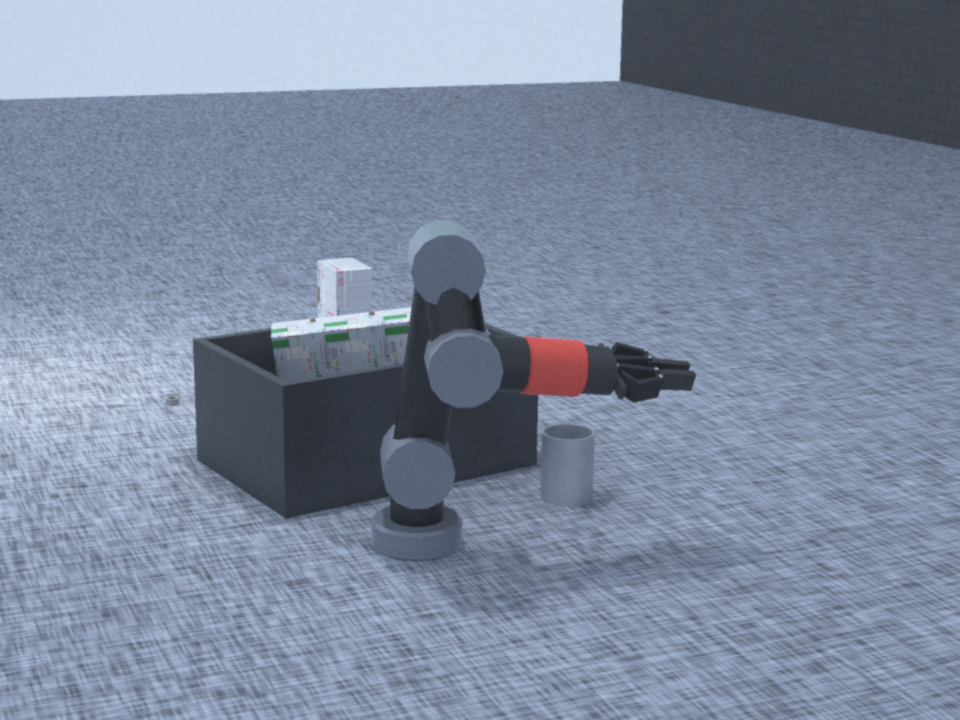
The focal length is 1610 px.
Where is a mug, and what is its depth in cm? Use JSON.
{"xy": [567, 464], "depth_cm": 201.2}
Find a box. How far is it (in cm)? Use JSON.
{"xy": [339, 343], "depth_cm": 207.9}
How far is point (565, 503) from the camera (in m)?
2.026
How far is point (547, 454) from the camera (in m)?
2.022
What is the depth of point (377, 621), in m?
1.690
